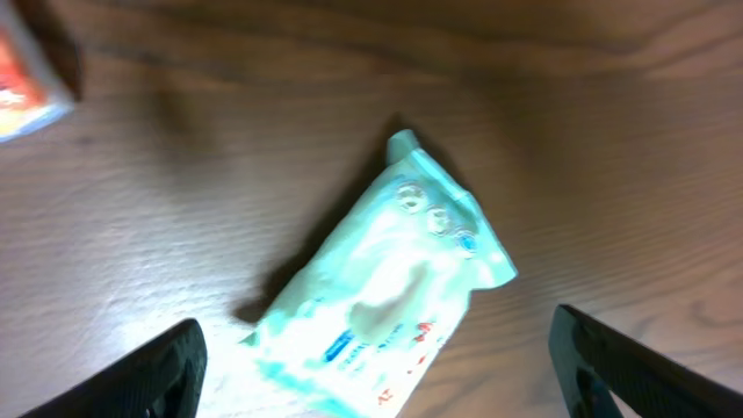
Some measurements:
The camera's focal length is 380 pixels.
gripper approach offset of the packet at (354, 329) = 5.1 centimeters
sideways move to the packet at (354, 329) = left 0.6 centimeters
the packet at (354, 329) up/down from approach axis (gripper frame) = down 4.1 centimeters
